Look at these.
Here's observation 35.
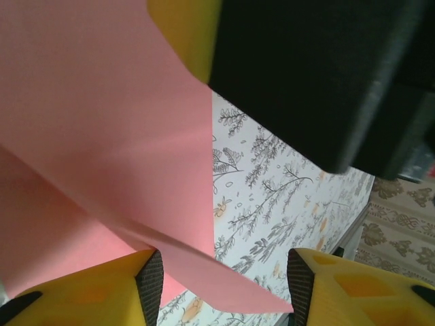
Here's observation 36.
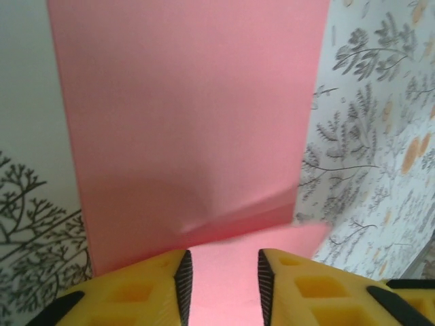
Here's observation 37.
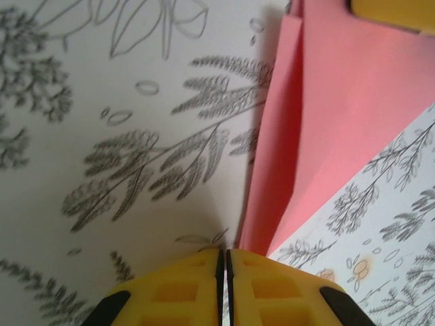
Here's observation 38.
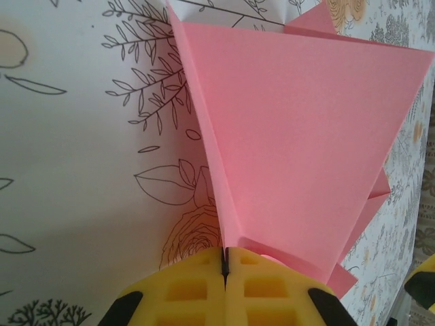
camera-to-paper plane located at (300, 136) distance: 93 mm
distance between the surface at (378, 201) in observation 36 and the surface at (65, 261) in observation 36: 251 mm
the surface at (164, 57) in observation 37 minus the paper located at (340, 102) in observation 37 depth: -26 mm
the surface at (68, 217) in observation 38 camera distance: 71 mm
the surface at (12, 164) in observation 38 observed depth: 61 mm
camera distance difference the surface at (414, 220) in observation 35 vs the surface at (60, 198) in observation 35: 507 mm
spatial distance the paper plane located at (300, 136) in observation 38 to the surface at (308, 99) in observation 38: 13 mm
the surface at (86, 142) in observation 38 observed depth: 72 mm
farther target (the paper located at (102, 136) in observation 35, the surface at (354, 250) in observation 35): the surface at (354, 250) in observation 35
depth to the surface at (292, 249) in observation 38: 113 mm
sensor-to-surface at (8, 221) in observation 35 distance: 80 mm
